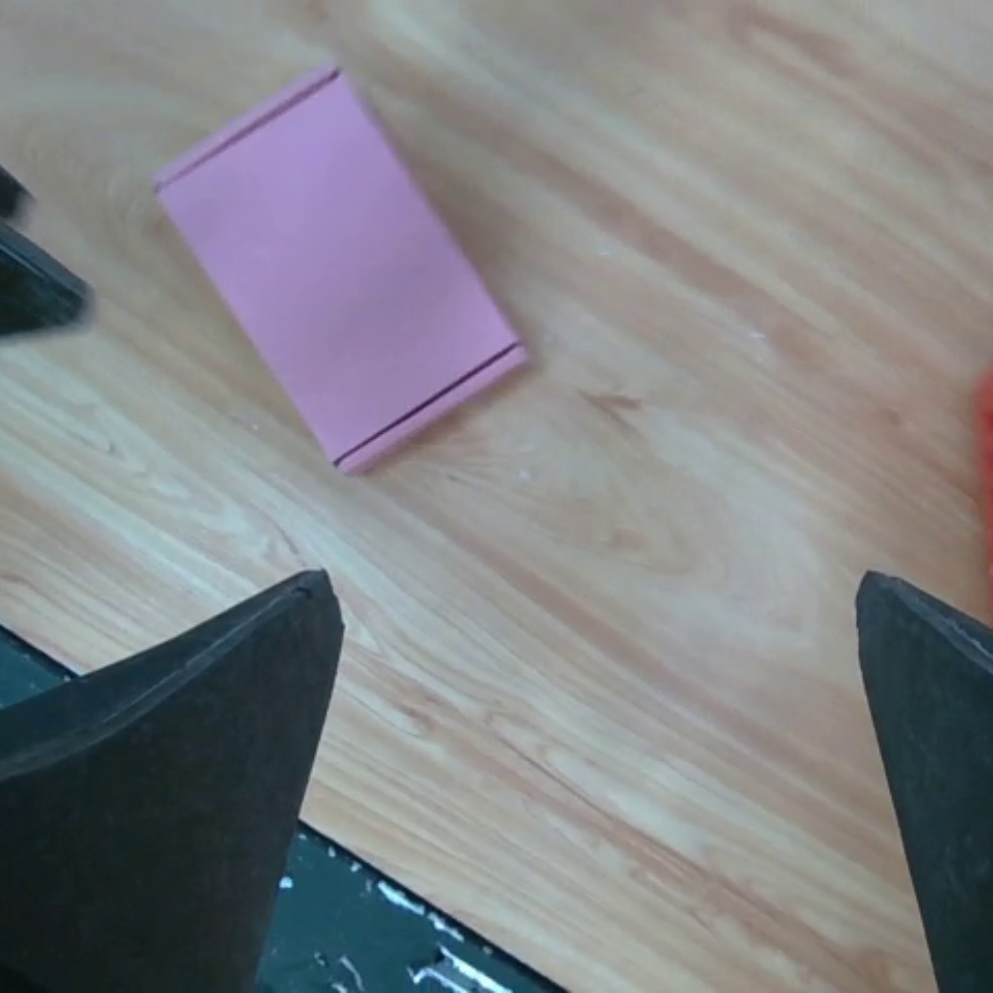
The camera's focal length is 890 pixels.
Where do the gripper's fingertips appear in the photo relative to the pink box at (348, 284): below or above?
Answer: In the photo, the gripper's fingertips are below the pink box at (348, 284).
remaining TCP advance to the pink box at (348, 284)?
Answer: That'd be 18.5 cm.
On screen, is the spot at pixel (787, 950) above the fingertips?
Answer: No.
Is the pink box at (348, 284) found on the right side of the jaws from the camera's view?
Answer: No
